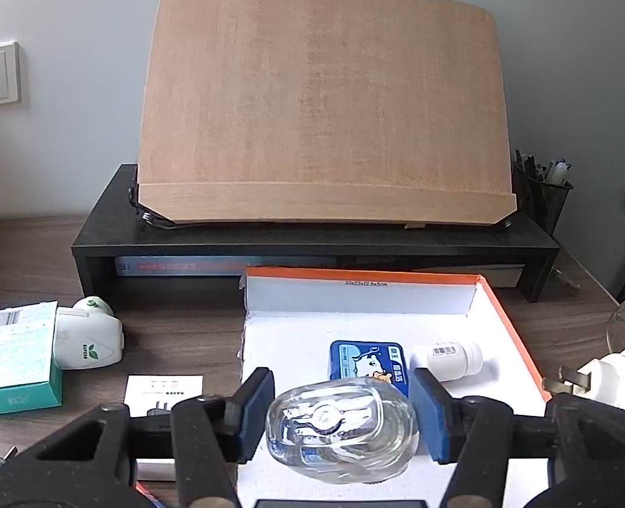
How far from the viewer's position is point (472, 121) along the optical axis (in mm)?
440

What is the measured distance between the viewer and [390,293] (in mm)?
406

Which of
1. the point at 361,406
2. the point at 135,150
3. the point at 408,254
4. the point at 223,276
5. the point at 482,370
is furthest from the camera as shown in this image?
the point at 135,150

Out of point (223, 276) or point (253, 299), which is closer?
point (253, 299)

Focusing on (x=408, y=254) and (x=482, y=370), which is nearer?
(x=482, y=370)

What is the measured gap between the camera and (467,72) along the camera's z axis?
1.445 feet

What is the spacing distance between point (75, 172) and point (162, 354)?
1.057 feet

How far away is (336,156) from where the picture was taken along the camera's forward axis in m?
0.41

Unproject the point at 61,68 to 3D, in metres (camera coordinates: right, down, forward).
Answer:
(-0.319, -0.235, 0.450)

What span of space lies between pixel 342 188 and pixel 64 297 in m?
0.30

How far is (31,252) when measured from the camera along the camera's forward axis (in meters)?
0.46

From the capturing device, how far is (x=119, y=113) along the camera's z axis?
0.49 meters

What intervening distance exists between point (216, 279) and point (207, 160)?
0.410 ft

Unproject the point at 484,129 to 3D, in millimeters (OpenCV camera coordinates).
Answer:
(186, -140, 442)

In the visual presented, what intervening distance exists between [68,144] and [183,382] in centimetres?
38.8

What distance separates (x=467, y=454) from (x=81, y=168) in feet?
1.92

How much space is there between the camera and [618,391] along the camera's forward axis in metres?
0.13

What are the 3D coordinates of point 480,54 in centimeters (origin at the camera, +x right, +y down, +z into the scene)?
(19.0, -23.4, 44.4)

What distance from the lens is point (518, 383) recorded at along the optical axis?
320mm

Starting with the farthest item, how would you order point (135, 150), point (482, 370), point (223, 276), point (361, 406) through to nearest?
point (135, 150), point (223, 276), point (482, 370), point (361, 406)

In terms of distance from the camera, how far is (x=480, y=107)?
0.44 meters

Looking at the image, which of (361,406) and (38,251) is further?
(38,251)

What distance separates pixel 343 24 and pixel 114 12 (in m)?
0.27
